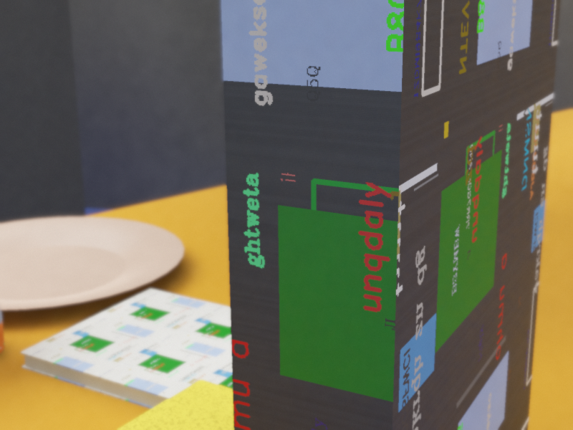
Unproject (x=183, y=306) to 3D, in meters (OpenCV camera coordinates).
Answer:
(-0.079, 0.071, 0.668)

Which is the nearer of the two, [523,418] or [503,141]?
[503,141]

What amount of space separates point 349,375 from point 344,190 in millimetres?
62

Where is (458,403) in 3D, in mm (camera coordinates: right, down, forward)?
(69, 76, 347)

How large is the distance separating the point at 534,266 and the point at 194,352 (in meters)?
0.248

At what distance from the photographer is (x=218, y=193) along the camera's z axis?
3.422ft

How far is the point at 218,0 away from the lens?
9.986 ft

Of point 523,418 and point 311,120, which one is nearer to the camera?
point 311,120

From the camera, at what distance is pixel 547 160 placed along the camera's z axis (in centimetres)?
44.0

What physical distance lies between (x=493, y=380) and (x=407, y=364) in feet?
0.414

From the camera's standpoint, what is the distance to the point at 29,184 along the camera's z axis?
2258 mm

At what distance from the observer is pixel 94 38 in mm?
3179

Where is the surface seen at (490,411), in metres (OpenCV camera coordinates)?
(0.094, 0.090, 0.398)

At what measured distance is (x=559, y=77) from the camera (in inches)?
113.17

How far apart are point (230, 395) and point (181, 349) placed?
0.132 metres

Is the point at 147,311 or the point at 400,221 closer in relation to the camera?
the point at 400,221

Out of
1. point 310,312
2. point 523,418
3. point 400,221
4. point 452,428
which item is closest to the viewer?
point 400,221

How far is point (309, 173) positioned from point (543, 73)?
0.614 feet

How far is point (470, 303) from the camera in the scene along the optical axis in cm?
34.4

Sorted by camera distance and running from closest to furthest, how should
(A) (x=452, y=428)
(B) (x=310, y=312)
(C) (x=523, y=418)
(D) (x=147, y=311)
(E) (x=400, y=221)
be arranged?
(E) (x=400, y=221)
(B) (x=310, y=312)
(A) (x=452, y=428)
(C) (x=523, y=418)
(D) (x=147, y=311)

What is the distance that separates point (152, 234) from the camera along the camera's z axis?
2.741ft

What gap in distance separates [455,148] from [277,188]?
0.220 ft

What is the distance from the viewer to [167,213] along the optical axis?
96.1 cm
